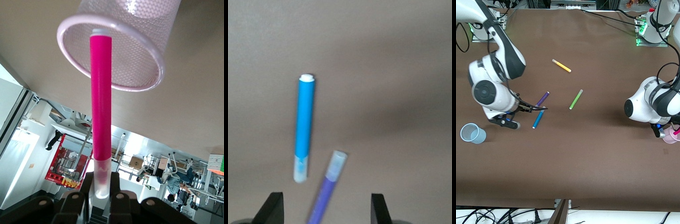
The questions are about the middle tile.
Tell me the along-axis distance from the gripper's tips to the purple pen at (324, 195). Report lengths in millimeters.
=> 156 mm along the approach axis.
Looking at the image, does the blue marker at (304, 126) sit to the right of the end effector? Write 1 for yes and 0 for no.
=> 0
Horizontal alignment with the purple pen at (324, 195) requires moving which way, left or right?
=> Easy: left.
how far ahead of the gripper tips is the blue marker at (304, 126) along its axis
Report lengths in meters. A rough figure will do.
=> Looks like 0.13 m.
